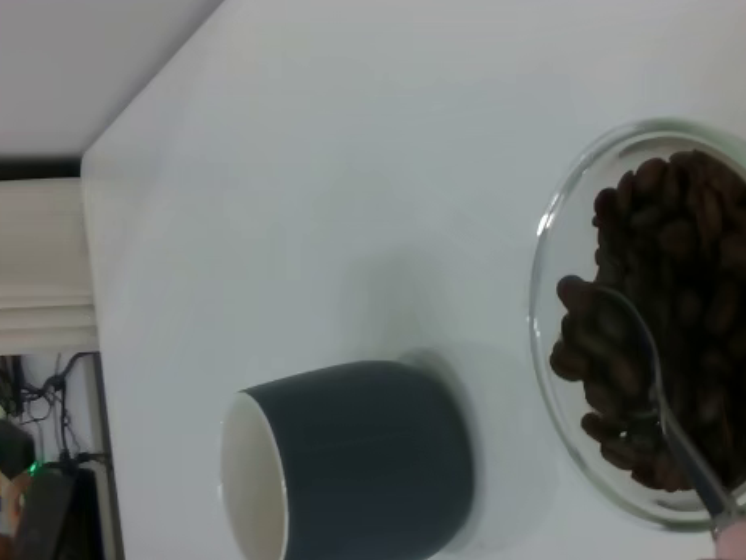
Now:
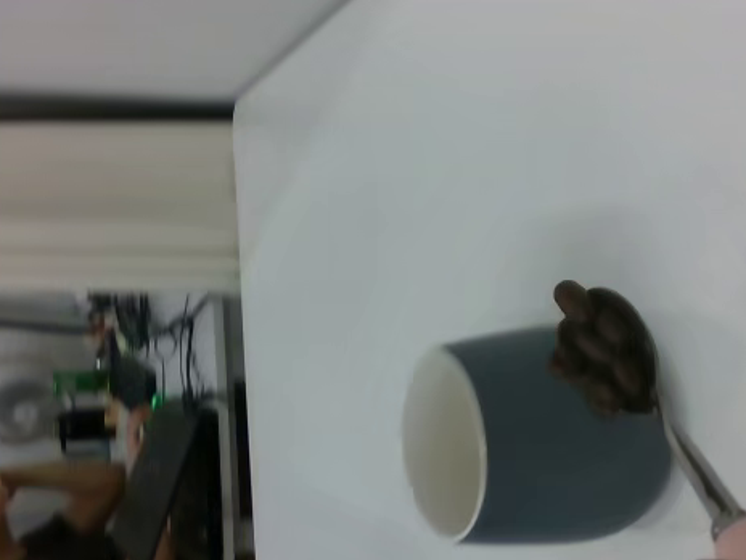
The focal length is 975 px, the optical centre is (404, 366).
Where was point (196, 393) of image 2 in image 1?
[73, 455]
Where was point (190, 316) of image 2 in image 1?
[62, 375]
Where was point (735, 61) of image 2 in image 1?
[490, 109]
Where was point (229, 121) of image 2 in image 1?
[77, 176]
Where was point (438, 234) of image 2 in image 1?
[267, 281]
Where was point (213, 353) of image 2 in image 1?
[86, 412]
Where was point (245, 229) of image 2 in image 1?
[98, 287]
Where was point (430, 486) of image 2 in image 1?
[248, 529]
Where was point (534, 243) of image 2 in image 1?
[348, 286]
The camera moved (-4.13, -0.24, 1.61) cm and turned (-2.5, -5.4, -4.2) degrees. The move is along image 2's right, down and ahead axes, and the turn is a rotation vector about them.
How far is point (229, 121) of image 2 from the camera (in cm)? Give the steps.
Match in image 1: (77, 176)
Lens distortion: small
With the camera's turn undone = (77, 176) rotated by (2.5, 5.4, 4.2) degrees = (190, 117)
Disparity in x = 190 - 229 = -39 px
Pixels from centre = 190 - 404 = -214 px
Depth = (focal length * move right - pixels from centre * move ahead) / disparity = (975 * (-4.13) - (-214) * 1.61) / (-39) = (-4026.75 - (-344.54)) / (-39) = -3682.21 / (-39) = 94.4 cm
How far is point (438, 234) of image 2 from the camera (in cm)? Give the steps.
Match in image 1: (267, 281)
Lens distortion: small
With the camera's turn undone = (267, 281) rotated by (2.5, 5.4, 4.2) degrees = (367, 232)
Disparity in x = 367 - 438 = -71 px
Pixels from centre = 367 - 404 = -37 px
Depth = (focal length * move right - pixels from centre * move ahead) / disparity = (975 * (-4.13) - (-37) * 1.61) / (-71) = (-4026.75 - (-59.57)) / (-71) = -3967.18 / (-71) = 55.9 cm
